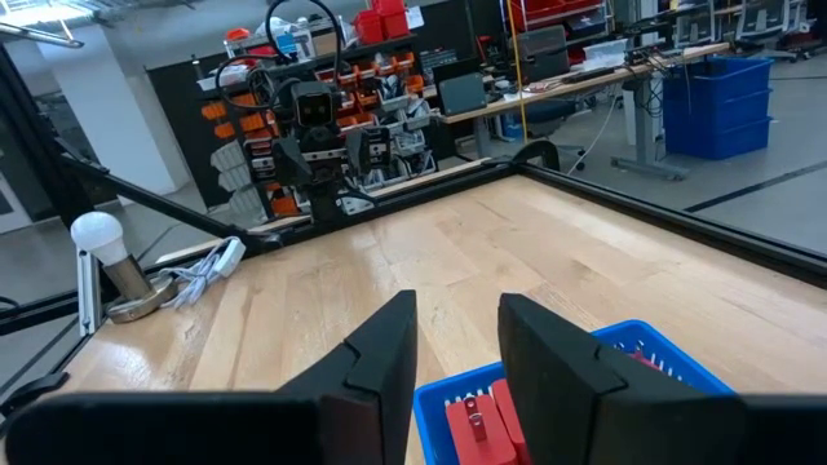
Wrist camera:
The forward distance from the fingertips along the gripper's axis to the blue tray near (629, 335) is 122 mm.
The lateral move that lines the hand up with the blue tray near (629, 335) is 121 mm to the right.
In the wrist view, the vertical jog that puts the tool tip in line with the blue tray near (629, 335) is 92 mm down.
